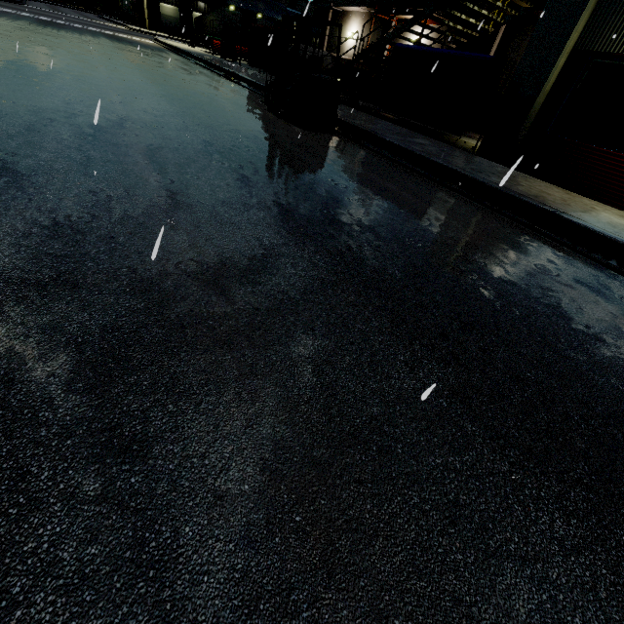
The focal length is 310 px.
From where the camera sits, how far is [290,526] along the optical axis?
1.22 metres

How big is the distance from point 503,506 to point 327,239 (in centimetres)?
259

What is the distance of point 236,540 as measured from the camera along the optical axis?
1.15 metres

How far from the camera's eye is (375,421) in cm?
167

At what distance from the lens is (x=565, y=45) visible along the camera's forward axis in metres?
6.97

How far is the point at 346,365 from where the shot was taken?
1946mm

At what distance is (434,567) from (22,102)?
7.78 metres

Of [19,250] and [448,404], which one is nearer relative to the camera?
[448,404]

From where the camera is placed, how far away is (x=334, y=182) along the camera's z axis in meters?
4.95

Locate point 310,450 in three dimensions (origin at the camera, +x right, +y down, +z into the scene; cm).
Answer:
(-1, 66, 147)

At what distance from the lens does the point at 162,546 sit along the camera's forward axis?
3.61 feet

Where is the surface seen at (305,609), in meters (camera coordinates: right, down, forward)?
(-0.02, 1.00, 1.04)

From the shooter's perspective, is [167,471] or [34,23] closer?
[167,471]

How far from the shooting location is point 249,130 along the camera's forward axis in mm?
6781

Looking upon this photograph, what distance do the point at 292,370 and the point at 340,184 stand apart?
3.94 meters

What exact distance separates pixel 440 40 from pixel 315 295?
569 inches

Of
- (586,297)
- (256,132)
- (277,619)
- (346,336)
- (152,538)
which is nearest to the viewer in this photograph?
(277,619)

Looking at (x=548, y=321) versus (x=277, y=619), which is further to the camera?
(x=548, y=321)

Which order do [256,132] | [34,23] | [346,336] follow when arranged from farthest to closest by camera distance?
[34,23], [256,132], [346,336]

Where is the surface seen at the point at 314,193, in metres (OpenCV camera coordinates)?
(0.03, -1.66, 4.36)

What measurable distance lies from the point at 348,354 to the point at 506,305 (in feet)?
6.11

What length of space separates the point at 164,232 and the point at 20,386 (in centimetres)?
168

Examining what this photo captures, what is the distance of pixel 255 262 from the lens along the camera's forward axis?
2.67 metres
